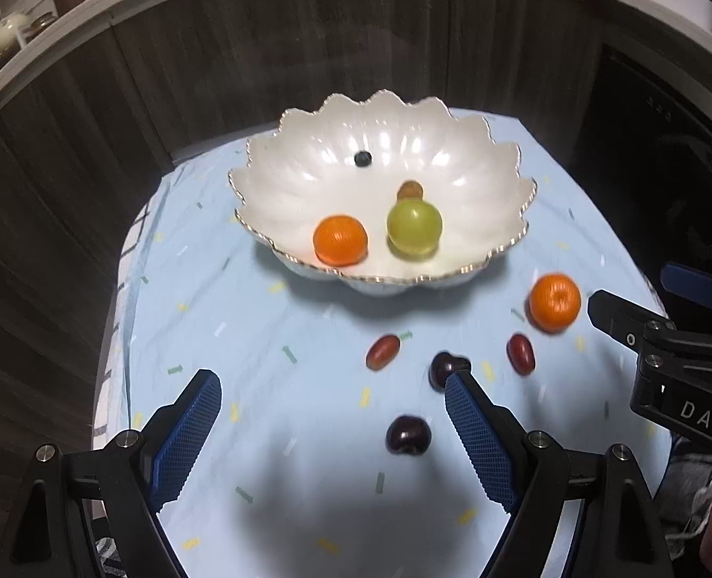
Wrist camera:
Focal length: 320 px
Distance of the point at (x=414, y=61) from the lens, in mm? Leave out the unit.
501

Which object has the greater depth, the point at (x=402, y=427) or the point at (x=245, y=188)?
point at (x=245, y=188)

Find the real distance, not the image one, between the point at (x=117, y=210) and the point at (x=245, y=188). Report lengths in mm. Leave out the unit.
576

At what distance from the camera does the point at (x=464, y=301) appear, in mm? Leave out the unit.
265

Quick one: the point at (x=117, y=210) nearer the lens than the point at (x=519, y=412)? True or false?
False.

